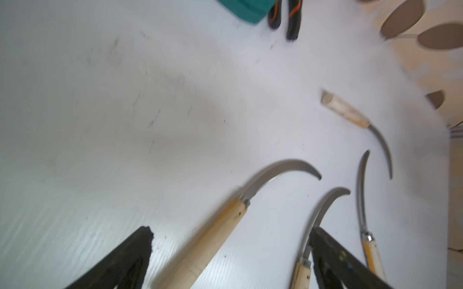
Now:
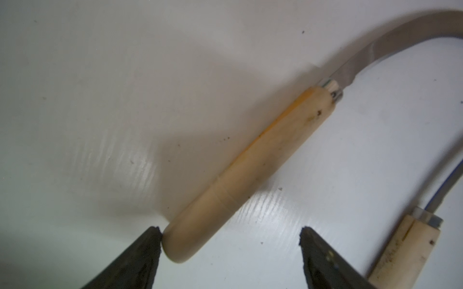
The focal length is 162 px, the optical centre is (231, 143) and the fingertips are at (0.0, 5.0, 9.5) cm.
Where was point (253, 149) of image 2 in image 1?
[208, 235]
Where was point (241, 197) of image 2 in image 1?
[202, 266]
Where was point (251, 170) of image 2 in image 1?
[207, 248]
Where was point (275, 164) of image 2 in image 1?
[220, 243]
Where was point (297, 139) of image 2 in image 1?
[230, 228]
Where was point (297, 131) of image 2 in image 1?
[230, 224]
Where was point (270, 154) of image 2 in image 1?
[217, 237]
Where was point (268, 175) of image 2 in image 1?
[217, 250]
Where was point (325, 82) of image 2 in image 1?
[241, 197]
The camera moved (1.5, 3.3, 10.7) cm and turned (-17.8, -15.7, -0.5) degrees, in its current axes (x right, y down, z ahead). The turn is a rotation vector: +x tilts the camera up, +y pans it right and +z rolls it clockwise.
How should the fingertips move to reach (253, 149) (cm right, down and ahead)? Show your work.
In image 1: (208, 235)
Lens distortion: small, but non-square pixels can throw off triangulation
Depth: about 9.7 cm
Right of the camera = (x - centre x) * depth / focal length = (253 - 231) * 9.7 / 162 = 1.3 cm
Down from the camera = (y - centre y) * depth / focal length = (149 - 143) * 9.7 / 162 = 0.4 cm
Offset = (right, down, depth) - fingertips = (1.3, 0.4, 9.7) - (0.0, 5.0, 9.5) = (1.3, -4.6, 0.2) cm
Between the fingers? no
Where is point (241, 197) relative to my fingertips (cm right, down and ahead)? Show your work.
In image 1: (202, 266)
Lens distortion: small
With the camera's turn undone = (202, 266) rotated by (17.8, 15.7, 0.5) degrees = (247, 199)
Parallax in x = 247 - 241 = 6 px, too small to triangulate
Depth: about 9.8 cm
Right of the camera: about 0.6 cm
Down from the camera: about 3.0 cm
Offset = (right, down, depth) - fingertips = (0.6, 3.0, 9.8) - (0.0, 5.0, 9.5) = (0.6, -2.0, 0.3) cm
Between the fingers? maybe
